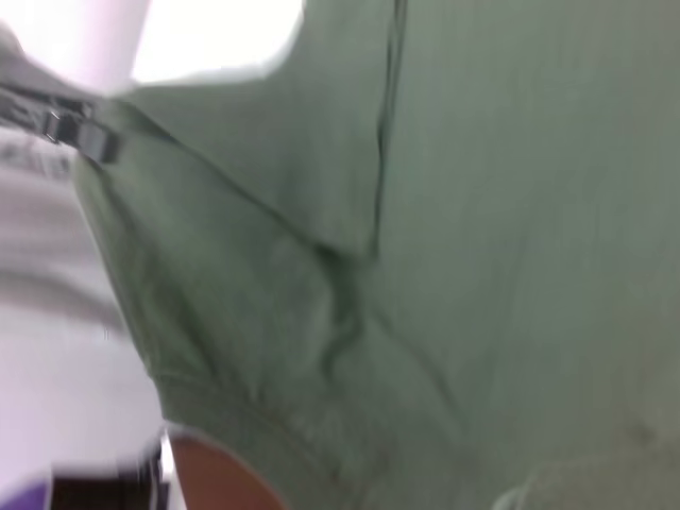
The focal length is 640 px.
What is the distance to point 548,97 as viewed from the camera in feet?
0.999

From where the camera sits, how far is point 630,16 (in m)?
0.279

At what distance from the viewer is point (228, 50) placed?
2.082ft

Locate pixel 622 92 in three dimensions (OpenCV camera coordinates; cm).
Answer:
(11.8, -7.0, 27.7)

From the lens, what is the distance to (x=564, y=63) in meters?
0.300

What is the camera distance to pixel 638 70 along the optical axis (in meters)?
0.273

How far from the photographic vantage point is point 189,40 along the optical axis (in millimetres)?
728

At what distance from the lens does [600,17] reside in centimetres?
28.9

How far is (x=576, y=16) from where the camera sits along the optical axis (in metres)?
0.299

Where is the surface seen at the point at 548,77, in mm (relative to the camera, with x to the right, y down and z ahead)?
(95, -85, 306)

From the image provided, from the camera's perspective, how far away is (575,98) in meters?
0.294

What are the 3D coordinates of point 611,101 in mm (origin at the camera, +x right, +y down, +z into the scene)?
(114, -67, 280)
